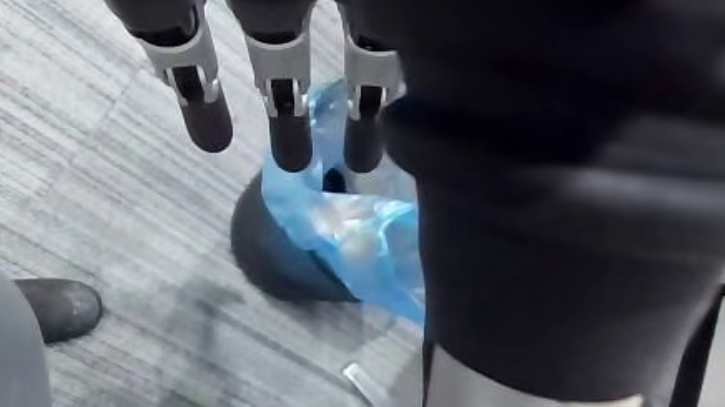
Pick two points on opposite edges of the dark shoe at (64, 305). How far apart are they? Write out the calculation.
True span ≈ 6.4 cm
Edge pixels: (52, 279), (79, 336)
Apparent span = √((79 - 52)² + (336 - 279)²) = 63 px
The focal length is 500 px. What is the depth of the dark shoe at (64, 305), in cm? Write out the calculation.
Depth = focal length × true span / apparent span = 500 × 6.4 / 63 = 50.8 cm
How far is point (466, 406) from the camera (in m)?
0.084
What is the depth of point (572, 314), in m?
0.070
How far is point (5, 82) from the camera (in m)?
0.515
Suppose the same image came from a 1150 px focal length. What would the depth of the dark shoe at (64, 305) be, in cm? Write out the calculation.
Depth = focal length × true span / apparent span = 1150 × 6.4 / 63 = 116.8 cm
